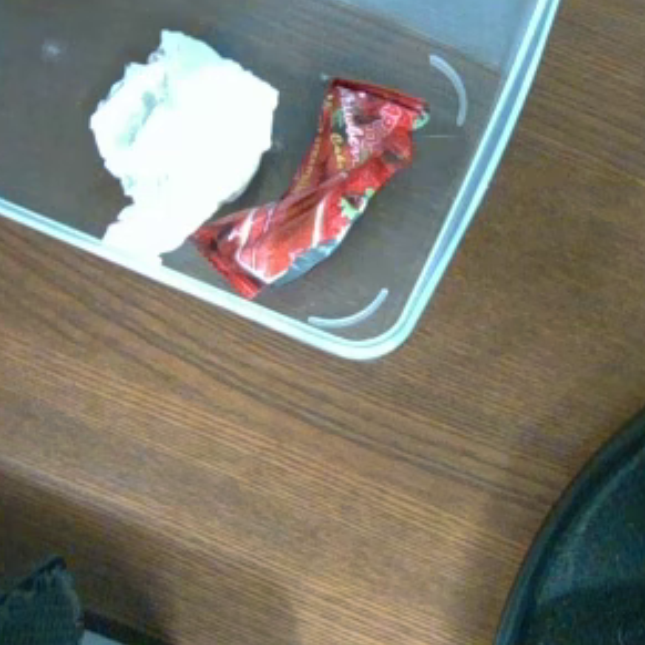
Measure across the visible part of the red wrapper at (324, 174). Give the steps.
True size ≈ 11.1 cm
Endpoints: (228, 280), (399, 93)
Size in the image = √((399 − 228)² + (280 − 93)²) = 253 px
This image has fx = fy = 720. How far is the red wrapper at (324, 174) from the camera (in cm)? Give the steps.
Depth = focal length × true size / size in the image = 720 × 11.1 / 253 = 31.6 cm
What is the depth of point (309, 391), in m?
0.323
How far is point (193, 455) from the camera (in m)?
0.315
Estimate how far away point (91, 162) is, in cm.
33.4
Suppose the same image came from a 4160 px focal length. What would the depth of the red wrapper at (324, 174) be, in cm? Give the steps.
Depth = focal length × true size / size in the image = 4160 × 11.1 / 253 = 182.5 cm
